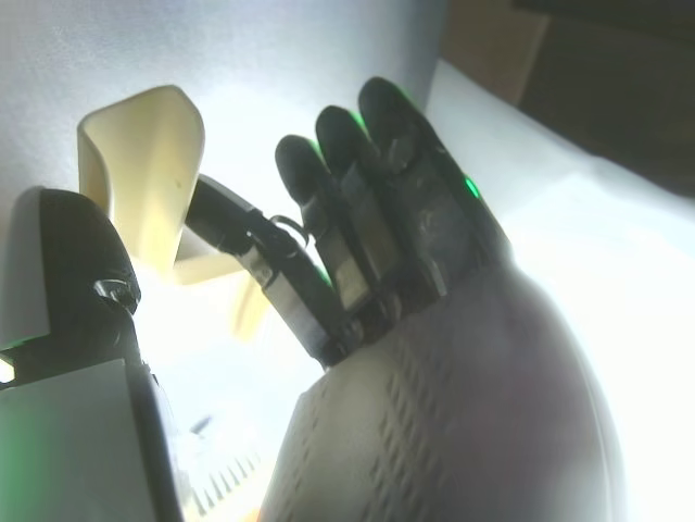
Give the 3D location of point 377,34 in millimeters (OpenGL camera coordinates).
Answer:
(4, 153, -223)

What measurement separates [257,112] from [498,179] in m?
0.178

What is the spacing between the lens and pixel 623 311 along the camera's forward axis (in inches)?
10.09

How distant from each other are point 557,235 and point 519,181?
1.89 inches

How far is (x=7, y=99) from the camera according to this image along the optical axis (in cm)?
11.7

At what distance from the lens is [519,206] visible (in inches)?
10.55

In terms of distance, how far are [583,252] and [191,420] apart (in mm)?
320

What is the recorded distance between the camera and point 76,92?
0.430 feet

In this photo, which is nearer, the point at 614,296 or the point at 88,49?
the point at 88,49

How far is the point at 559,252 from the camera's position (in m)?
0.266

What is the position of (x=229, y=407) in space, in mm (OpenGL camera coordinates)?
(-123, -112, -310)

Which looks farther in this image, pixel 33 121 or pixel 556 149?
pixel 556 149

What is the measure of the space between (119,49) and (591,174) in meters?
0.276

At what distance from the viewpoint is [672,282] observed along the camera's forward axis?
226 millimetres

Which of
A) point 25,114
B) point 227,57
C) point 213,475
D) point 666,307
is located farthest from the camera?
point 213,475

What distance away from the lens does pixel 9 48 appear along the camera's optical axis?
11.1 centimetres

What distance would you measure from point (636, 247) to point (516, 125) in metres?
0.120

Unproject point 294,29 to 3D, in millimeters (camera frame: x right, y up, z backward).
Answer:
(-39, 127, -182)

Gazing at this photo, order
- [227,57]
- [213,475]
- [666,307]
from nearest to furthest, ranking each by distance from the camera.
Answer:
[227,57]
[666,307]
[213,475]

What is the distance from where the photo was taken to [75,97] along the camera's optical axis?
0.131m

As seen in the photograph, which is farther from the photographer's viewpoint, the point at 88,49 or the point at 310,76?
the point at 310,76

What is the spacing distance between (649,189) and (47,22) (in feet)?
1.159

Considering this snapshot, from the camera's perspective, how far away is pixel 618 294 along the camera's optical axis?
252 mm
